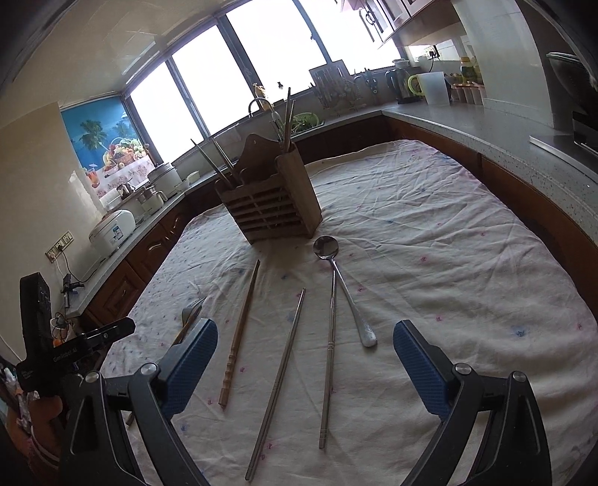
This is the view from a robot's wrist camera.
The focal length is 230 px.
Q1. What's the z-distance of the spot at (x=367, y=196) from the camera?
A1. 15.8 inches

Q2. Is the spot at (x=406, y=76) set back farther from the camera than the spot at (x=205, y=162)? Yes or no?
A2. No

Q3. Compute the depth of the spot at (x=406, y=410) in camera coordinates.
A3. 5.1 inches

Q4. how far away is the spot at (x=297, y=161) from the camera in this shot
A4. 13.5 inches

